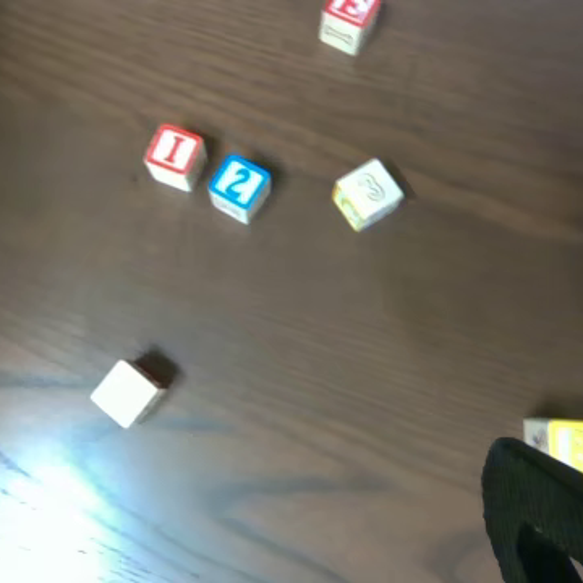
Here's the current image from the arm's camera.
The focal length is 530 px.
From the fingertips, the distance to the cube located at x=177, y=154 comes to 28.0 centimetres.
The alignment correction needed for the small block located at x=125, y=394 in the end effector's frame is 5.8 centimetres to the left and 11.8 centimetres down.
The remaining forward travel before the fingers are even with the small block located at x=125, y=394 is 19.0 centimetres.
